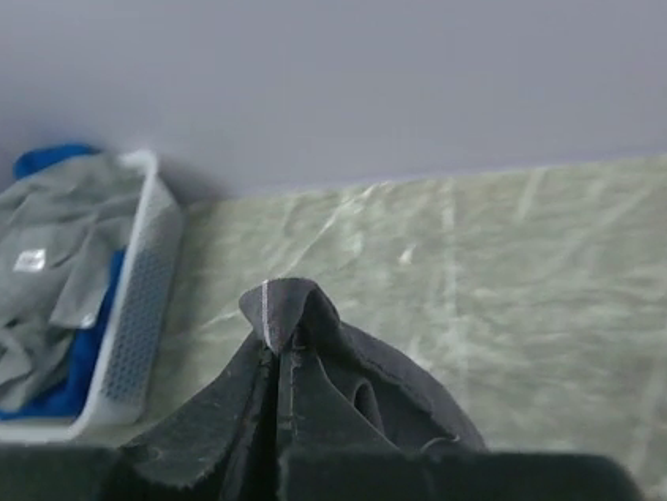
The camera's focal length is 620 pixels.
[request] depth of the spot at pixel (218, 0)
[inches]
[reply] 19.0 in
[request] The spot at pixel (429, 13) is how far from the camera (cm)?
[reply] 45.2 cm
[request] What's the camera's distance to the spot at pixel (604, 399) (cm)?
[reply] 48.0 cm
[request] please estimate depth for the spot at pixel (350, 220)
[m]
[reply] 0.677 m
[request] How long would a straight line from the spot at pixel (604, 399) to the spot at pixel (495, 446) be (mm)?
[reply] 92 mm
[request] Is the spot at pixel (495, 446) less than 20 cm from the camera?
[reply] no
